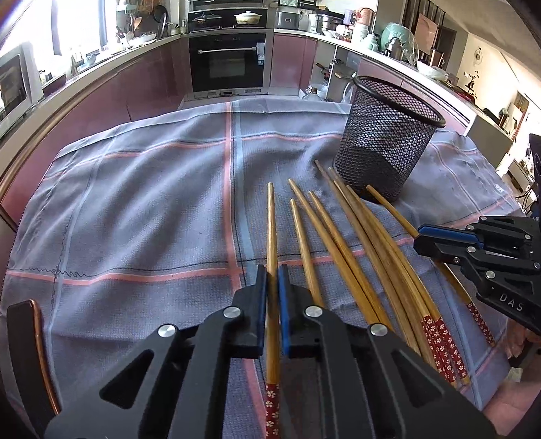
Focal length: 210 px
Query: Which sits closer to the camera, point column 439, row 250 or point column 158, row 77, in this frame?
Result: Point column 439, row 250.
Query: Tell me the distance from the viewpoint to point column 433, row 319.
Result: 4.1 inches.
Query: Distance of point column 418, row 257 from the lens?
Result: 5.9 inches.
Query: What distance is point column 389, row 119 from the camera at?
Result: 5.0 inches.
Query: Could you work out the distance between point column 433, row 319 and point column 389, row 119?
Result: 5.9 inches.
